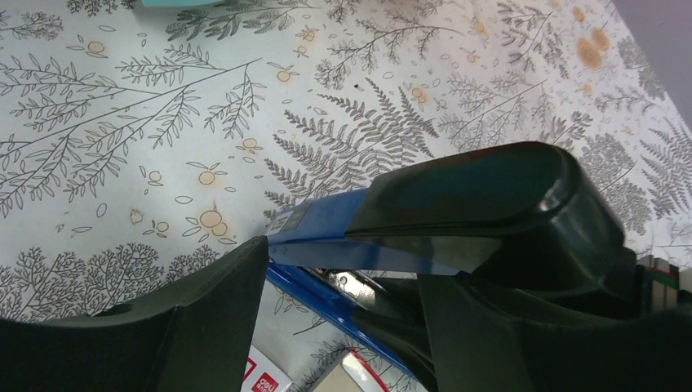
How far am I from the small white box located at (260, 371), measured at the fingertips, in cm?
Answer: 8.2 cm
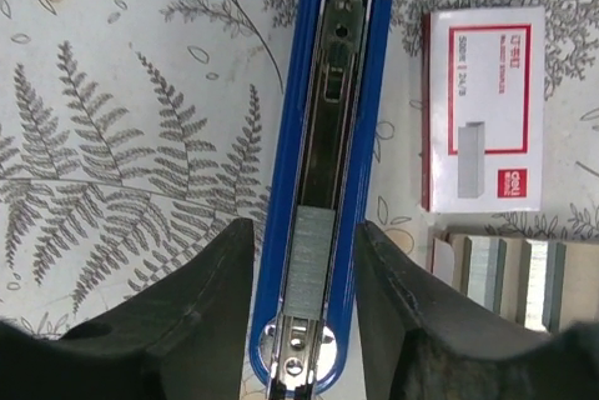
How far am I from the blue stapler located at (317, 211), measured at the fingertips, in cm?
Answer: 2.3 cm
